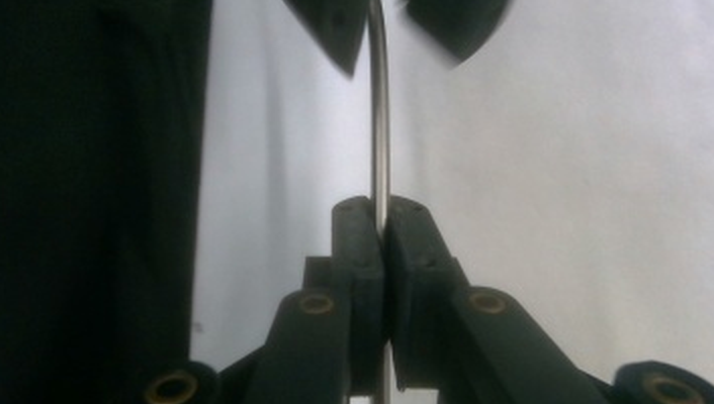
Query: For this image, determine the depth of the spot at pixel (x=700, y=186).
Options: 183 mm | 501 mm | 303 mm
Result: 183 mm
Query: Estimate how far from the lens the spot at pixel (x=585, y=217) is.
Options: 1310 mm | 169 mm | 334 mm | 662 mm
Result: 169 mm
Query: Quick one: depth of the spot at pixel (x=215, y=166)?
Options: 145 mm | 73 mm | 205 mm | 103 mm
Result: 145 mm
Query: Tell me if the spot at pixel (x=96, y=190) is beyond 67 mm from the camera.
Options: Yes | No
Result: Yes
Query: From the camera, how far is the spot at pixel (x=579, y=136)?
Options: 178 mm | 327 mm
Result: 178 mm
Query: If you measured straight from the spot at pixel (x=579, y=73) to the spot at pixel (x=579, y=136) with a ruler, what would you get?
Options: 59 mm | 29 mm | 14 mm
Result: 29 mm
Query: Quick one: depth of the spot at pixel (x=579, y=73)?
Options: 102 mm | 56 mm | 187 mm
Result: 187 mm
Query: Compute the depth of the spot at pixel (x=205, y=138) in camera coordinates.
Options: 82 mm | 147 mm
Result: 147 mm
